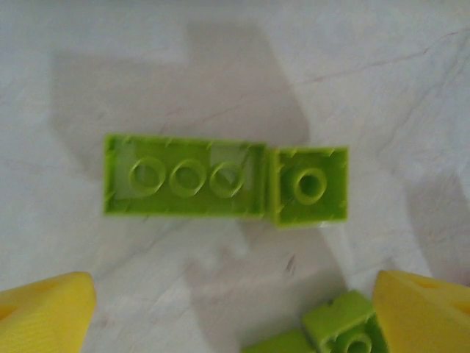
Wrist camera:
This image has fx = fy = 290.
Is the square green brick at column 307, row 183 more than 7.8 cm in width? nope
In the picture, is the long lime green brick at column 156, row 176 further left or further right than the square green brick at column 307, row 183? left
Is the measured width of the long lime green brick at column 156, row 176 below 2 cm? nope
